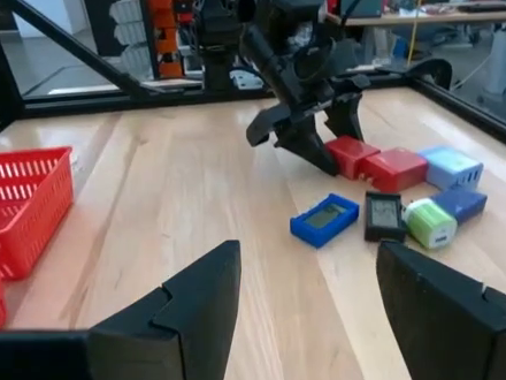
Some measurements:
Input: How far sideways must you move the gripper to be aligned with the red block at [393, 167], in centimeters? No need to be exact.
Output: Right: 12 cm.
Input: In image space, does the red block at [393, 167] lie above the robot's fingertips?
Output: Yes.
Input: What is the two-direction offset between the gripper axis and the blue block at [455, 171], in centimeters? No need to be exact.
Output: Right: 18 cm, then down: 6 cm.
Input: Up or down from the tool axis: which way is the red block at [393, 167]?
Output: Down.
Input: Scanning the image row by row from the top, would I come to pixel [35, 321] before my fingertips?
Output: No.
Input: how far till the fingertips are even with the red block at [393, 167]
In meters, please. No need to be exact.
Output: 0.28 m.
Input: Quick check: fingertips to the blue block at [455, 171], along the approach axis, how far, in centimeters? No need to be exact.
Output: 27 cm.
